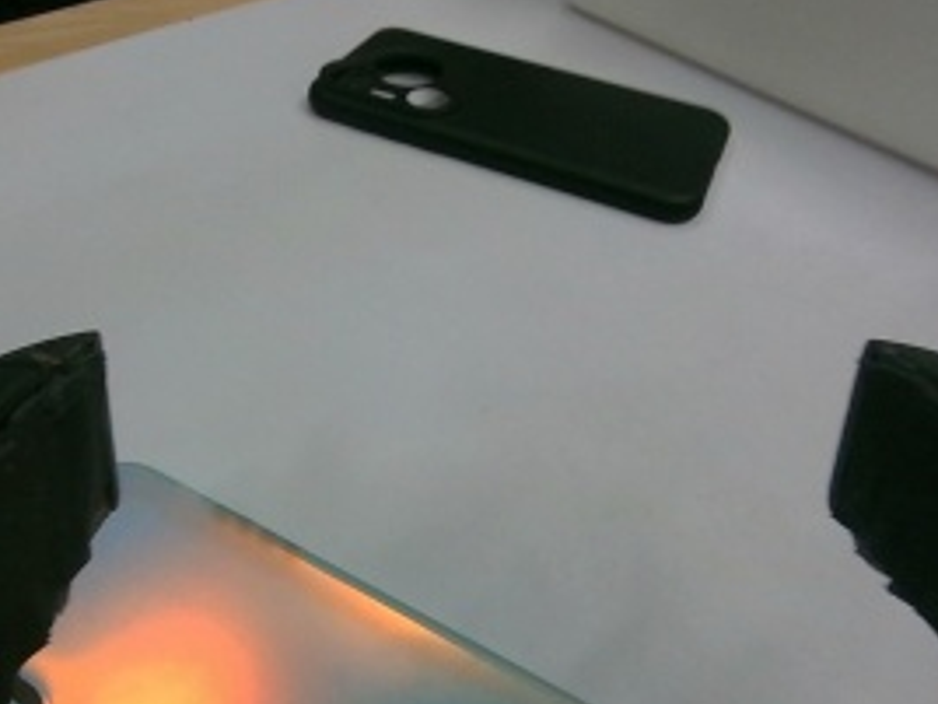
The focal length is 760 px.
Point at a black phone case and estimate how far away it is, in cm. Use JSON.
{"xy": [621, 145], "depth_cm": 29.0}
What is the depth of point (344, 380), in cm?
21.5
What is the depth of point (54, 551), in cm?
7.7
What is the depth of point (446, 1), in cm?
40.2
